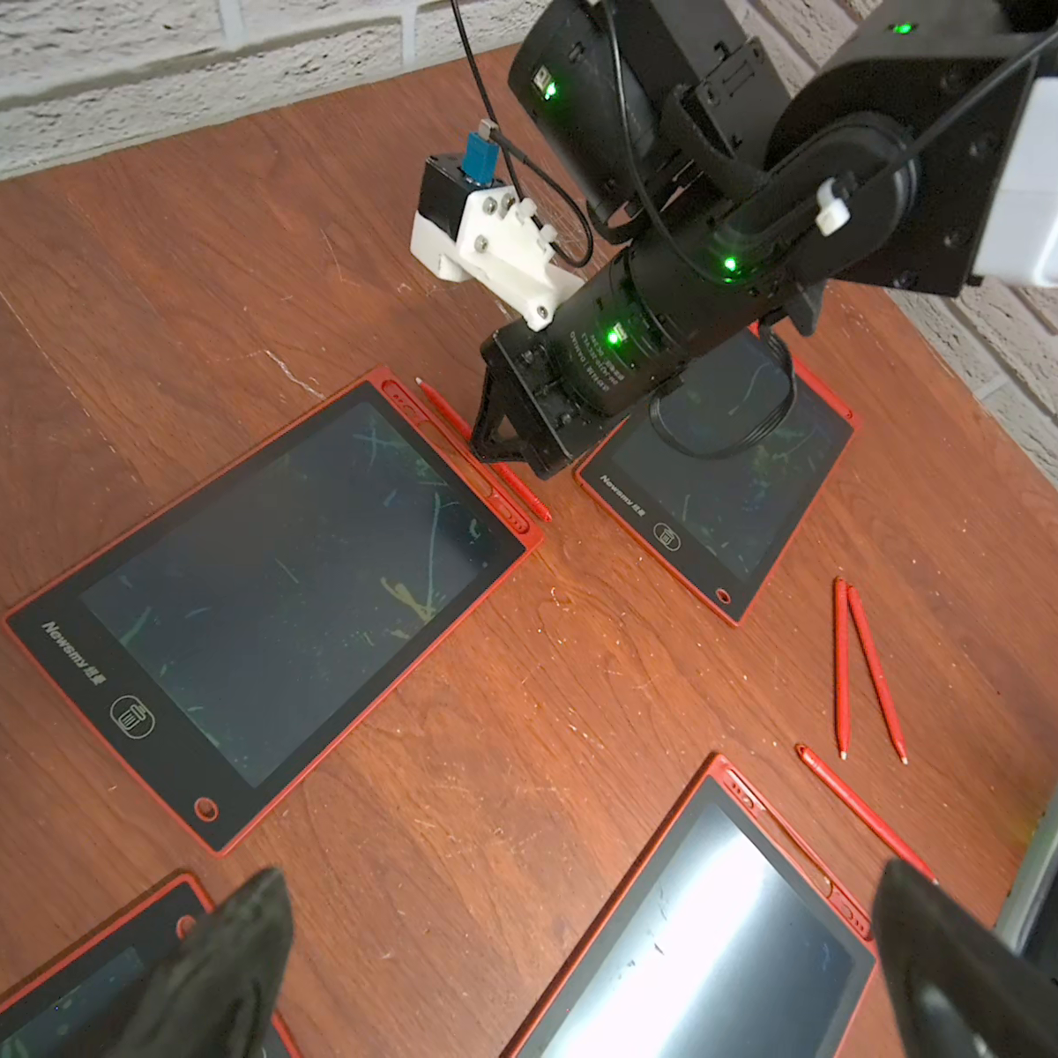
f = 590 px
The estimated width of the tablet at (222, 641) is 5.6 in.
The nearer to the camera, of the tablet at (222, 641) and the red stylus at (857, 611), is the tablet.
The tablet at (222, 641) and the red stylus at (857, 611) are 15.3 in apart.
